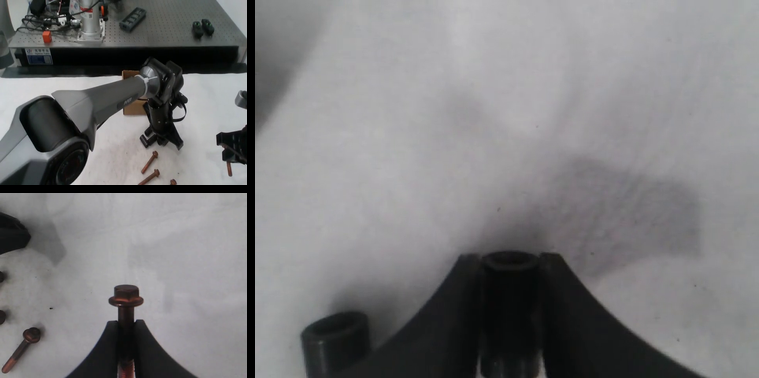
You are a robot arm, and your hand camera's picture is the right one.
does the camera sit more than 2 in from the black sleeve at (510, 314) yep
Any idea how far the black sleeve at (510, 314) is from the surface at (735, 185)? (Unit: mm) 86 mm
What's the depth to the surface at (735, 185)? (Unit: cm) 13 cm
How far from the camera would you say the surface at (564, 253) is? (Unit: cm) 13 cm
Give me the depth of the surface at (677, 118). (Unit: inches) 5 in
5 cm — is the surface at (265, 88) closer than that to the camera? nope
